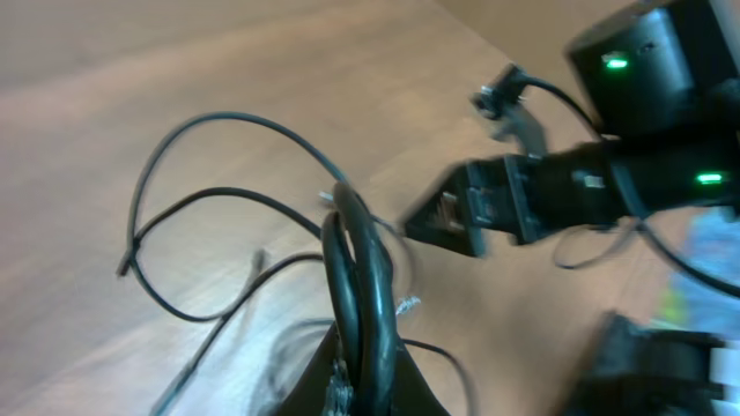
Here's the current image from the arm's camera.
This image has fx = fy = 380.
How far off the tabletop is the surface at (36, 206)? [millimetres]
0
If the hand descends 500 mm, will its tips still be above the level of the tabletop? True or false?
false
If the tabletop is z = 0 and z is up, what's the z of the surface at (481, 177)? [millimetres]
235
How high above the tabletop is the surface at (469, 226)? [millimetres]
219
